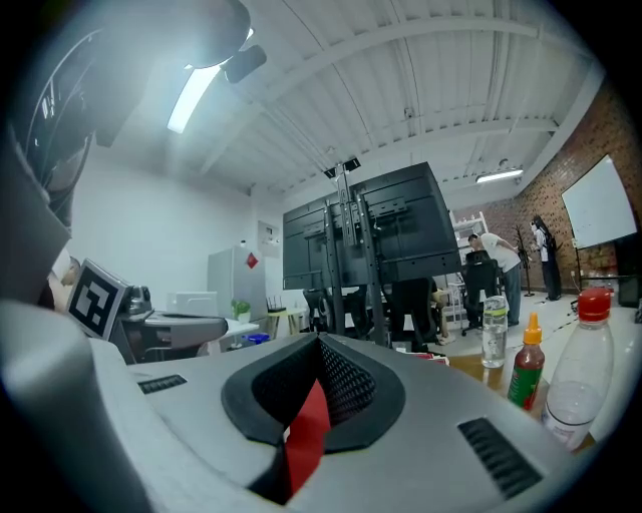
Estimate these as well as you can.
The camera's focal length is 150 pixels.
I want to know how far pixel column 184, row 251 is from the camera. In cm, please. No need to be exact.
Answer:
158
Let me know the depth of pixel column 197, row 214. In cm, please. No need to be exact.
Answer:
179
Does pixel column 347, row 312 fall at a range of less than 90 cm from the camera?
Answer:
nope
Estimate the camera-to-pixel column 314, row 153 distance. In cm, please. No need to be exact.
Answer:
213
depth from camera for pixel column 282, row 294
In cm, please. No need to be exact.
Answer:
259
